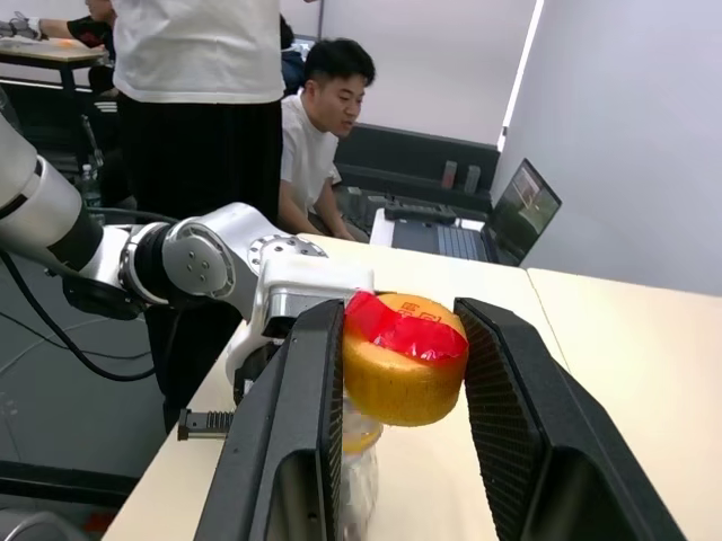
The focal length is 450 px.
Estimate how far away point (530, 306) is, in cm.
62.1
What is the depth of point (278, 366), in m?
0.072
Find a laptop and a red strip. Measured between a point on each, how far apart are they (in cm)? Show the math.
Laptop: pixel (527, 205), depth ≈ 93.1 cm
Red strip: pixel (407, 335), depth ≈ 8.6 cm
Offset across the image ≈ 38.0 cm
Depth offset = 93.1 - 8.6 = 84.5 cm
Straight-line distance = sqrt(offset across the image^2 + depth offset^2) = sqrt(38.0^2 + 84.5^2) = 92.7 cm
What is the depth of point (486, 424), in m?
0.081
